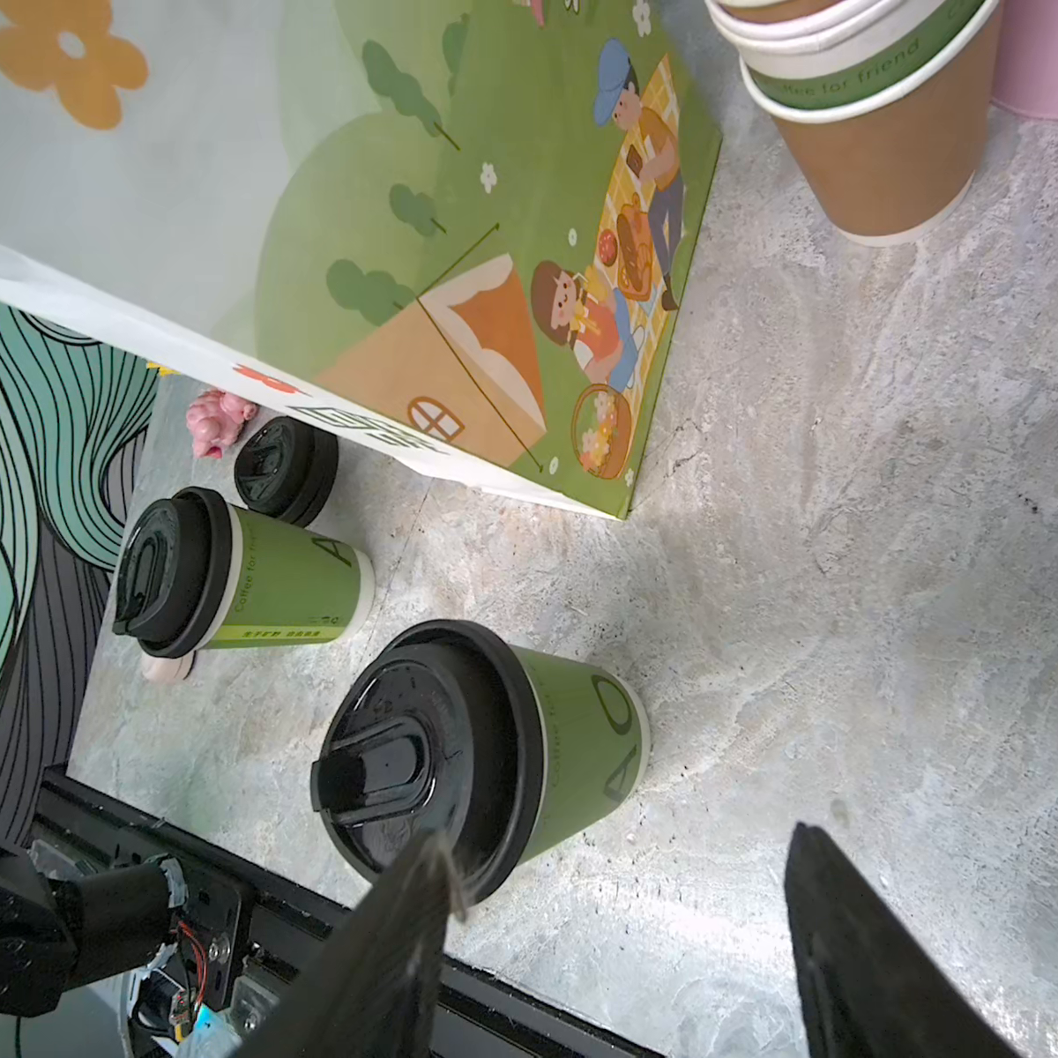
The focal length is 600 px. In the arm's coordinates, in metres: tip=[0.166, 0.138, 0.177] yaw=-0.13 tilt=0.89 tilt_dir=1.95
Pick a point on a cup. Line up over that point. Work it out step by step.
Cup: pixel (228, 578)
Going straight down, the gripper lands at: (833, 766)
Gap right in the picture ~ -0.280 m
Gap up in the picture ~ 0.082 m
Picture right, in the arm's axes = (cos(yaw), sin(yaw)) = (cos(-0.13), sin(-0.13)) = (0.992, -0.130)
Picture up, in the arm's axes = (-sin(yaw), cos(yaw)) = (0.130, 0.992)
Move = gap right * picture right + gap up * picture up = -0.280 * (0.992, -0.130) + 0.082 * (0.130, 0.992) = (-0.267, 0.118) m
New position = tip + move = (0.166, 0.138) + (-0.267, 0.118) = (-0.101, 0.256) m
Distance to move = sqrt((-0.267)**2 + 0.118**2) = 0.292 m
Lined up already (within 0.02 m)? 0.292 >= 0.02, so no
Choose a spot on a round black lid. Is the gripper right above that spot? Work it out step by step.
Round black lid: pixel (428, 762)
Going straight down, the gripper lands at: (833, 766)
Gap right in the picture ~ -0.097 m
Gap up in the picture ~ 0.007 m
Picture right, in the arm's axes = (cos(yaw), sin(yaw)) = (cos(-0.13), sin(-0.13)) = (0.992, -0.130)
Picture up, in the arm's axes = (-sin(yaw), cos(yaw)) = (0.130, 0.992)
Move = gap right * picture right + gap up * picture up = -0.097 * (0.992, -0.130) + 0.007 * (0.130, 0.992) = (-0.095, 0.020) m
New position = tip + move = (0.166, 0.138) + (-0.095, 0.020) = (0.071, 0.158) m
Distance to move = sqrt((-0.095)**2 + 0.020**2) = 0.097 m
Lined up (within 0.02 m)? 0.097 >= 0.02, so no
